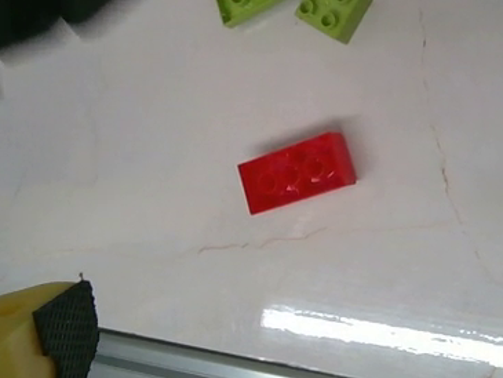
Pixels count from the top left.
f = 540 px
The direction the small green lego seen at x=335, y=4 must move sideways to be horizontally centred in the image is left.
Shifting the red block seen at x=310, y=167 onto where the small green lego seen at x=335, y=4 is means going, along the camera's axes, 0.6 in to the right, 3.6 in up and 0.1 in back.
